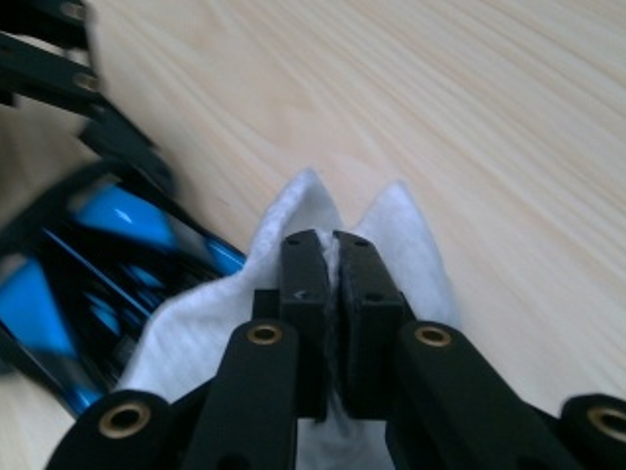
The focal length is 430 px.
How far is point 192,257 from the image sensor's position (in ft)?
0.403

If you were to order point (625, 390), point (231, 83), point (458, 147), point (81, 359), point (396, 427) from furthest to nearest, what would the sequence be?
point (231, 83) > point (458, 147) > point (625, 390) > point (81, 359) > point (396, 427)

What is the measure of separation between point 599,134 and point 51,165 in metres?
0.228

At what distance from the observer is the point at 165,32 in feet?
0.722

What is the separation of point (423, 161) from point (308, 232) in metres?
0.090

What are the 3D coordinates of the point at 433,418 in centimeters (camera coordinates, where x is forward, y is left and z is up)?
(5.6, -1.5, -2.3)

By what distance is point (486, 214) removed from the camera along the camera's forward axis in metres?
0.160

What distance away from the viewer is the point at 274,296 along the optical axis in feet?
0.280

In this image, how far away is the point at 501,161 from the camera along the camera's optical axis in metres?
0.172

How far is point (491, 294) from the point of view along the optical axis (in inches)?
5.68

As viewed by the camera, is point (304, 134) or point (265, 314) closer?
point (265, 314)

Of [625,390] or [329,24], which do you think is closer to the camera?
[625,390]

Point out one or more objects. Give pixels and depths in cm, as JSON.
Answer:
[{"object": "wipe", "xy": [206, 335], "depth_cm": 9.1}]

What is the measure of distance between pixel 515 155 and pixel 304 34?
117 millimetres

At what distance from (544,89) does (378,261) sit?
0.151 m

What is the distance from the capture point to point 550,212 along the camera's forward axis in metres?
0.160

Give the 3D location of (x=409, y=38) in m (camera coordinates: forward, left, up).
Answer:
(0.211, -0.047, 0.096)

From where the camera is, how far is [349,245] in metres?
0.095
